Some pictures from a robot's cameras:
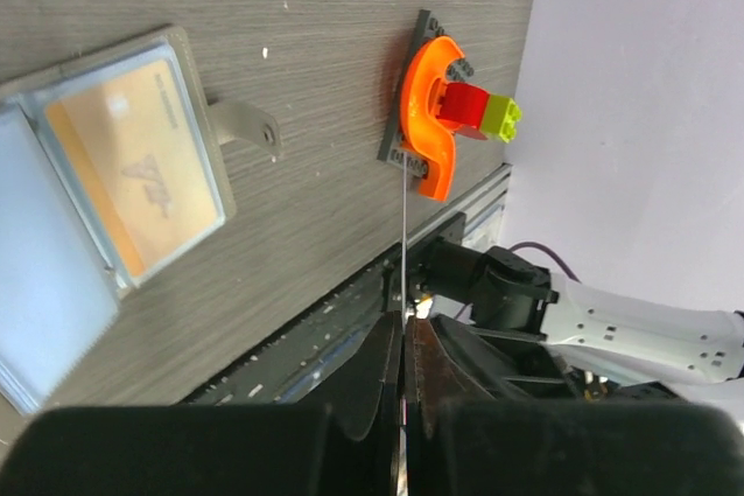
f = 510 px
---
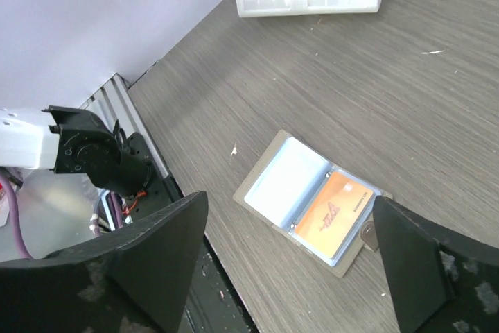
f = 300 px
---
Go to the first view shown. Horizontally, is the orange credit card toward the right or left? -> Left
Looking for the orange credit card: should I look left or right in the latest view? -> Right
